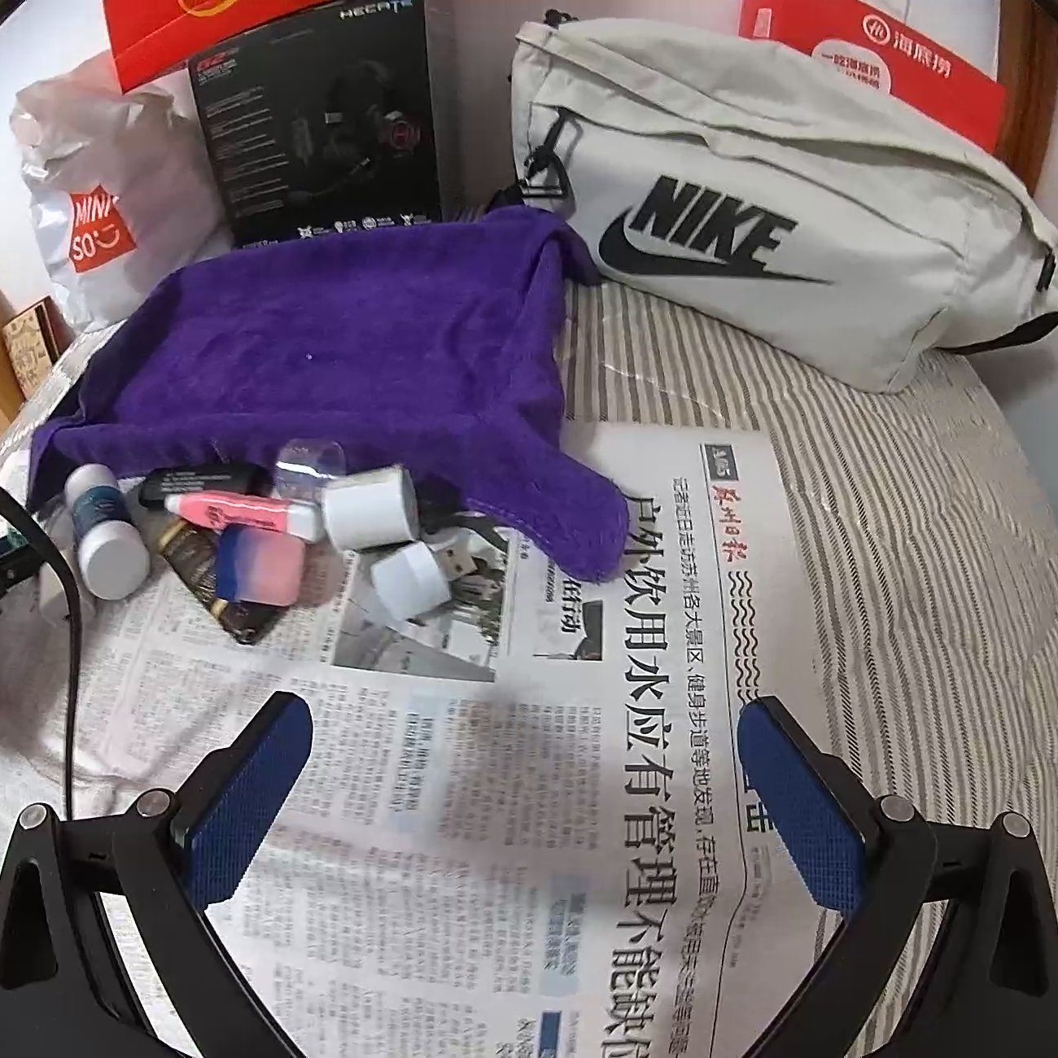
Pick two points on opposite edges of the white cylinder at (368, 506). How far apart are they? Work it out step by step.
Real size ≈ 2.7 cm
Opposite edges: (363, 474), (376, 546)
Size in pixels = √((376 − 363)² + (546 − 474)²) = 73 px
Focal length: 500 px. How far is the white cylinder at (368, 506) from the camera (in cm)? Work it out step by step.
Distance = focal length × real size / size in pixels = 500 × 2.7 / 73 = 18.5 cm
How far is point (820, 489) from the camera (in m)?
0.209
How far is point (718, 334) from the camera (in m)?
0.275
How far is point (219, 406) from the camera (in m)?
0.243
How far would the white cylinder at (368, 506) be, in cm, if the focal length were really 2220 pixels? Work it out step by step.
Distance = focal length × real size / size in pixels = 2220 × 2.7 / 73 = 82.1 cm
